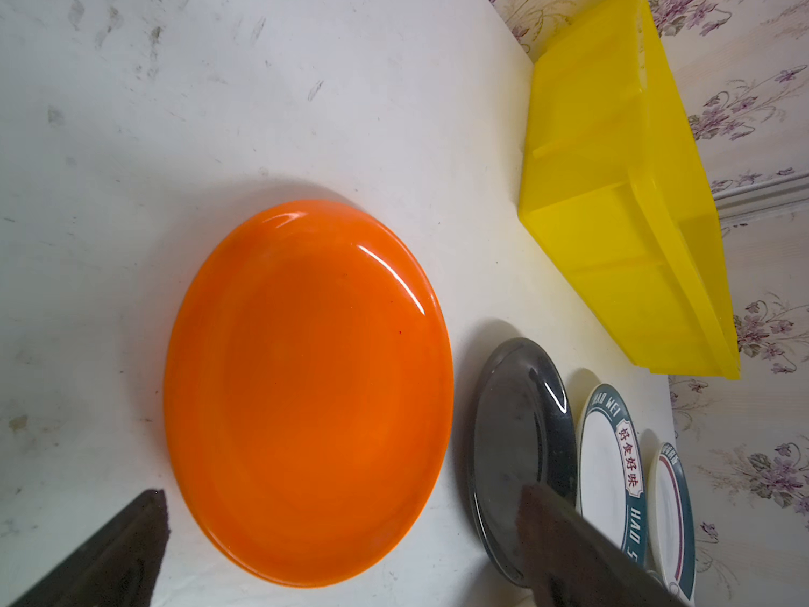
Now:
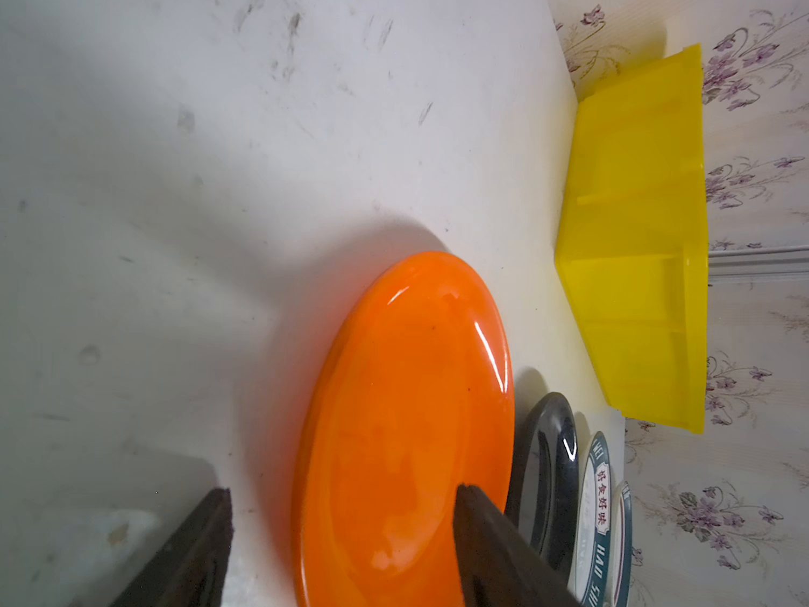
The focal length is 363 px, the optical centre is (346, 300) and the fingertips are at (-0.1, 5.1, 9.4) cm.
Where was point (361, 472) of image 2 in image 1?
[260, 395]
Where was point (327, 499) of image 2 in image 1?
[219, 412]
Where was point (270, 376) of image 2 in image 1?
[158, 311]
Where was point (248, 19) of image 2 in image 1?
[108, 37]
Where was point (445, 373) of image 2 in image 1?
[346, 305]
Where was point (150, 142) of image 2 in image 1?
[23, 135]
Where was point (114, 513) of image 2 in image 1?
[13, 406]
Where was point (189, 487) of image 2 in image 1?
[82, 395]
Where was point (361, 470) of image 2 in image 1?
[261, 393]
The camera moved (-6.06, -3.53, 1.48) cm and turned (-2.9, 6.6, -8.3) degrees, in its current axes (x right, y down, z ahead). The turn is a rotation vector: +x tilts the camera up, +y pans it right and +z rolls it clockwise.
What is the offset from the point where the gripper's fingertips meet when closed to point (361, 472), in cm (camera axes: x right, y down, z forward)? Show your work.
In image 1: (260, 395)
Lens distortion: small
Without the rotation = (260, 395) rotated by (2.9, -6.6, 8.3) degrees = (204, 362)
Disparity in x = 204 - 361 = -157 px
Pixels from centre = 204 - 346 = -142 px
Depth = (focal length * move right - pixels from centre * move ahead) / disparity = (363 * (-6.06) - (-142) * 1.48) / (-157) = (-2199.78 - (-210.16)) / (-157) = -1989.62 / (-157) = 12.7 cm
Right of the camera ≈ 0.5 cm
Down from the camera ≈ 5.7 cm
From the fingertips = (right, down, depth) - fingertips = (0.5, 5.7, 12.7) - (-0.1, 5.1, 9.4) = (0.6, 0.6, 3.3) cm
Would the fingertips close on that exact spot? no
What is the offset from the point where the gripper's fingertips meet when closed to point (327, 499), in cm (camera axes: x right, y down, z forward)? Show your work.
In image 1: (219, 412)
Lens distortion: small
Without the rotation = (219, 412) rotated by (2.9, -6.6, 8.3) degrees = (158, 374)
Disparity in x = 158 - 327 = -169 px
Pixels from centre = 158 - 346 = -188 px
Depth = (focal length * move right - pixels from centre * move ahead) / disparity = (363 * (-6.06) - (-188) * 1.48) / (-169) = (-2199.78 - (-278.24)) / (-169) = -1921.54 / (-169) = 11.4 cm
Right of the camera ≈ -0.6 cm
Down from the camera ≈ 5.9 cm
From the fingertips = (right, down, depth) - fingertips = (-0.6, 5.9, 11.4) - (-0.1, 5.1, 9.4) = (-0.5, 0.8, 2.0) cm
Would the fingertips close on that exact spot? maybe
